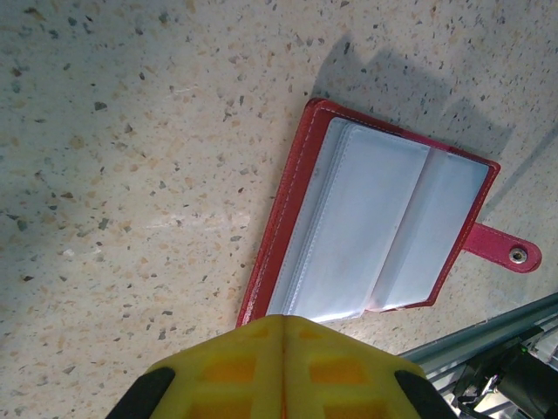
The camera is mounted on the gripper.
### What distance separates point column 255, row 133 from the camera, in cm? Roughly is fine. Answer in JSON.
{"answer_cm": 12}

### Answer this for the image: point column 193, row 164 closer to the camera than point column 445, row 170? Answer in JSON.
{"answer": true}

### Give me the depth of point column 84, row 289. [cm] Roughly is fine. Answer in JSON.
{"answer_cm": 11}

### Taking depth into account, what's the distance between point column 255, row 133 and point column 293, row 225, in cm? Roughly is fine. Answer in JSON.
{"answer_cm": 4}

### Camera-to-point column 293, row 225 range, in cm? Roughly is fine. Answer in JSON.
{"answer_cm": 13}

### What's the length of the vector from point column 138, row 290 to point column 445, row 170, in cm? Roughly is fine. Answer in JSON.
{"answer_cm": 15}

